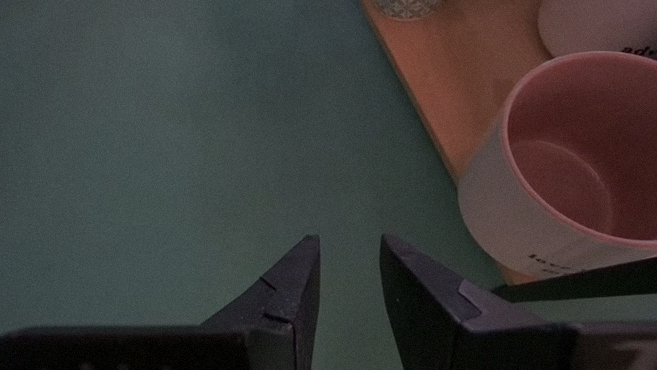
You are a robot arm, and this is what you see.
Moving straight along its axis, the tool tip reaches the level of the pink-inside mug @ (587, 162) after 12.3 centimetres.
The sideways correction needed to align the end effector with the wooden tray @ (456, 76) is 9.7 centimetres to the right.
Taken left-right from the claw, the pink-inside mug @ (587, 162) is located 15.9 centimetres to the right.
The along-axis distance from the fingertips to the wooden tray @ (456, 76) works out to 20.6 centimetres.
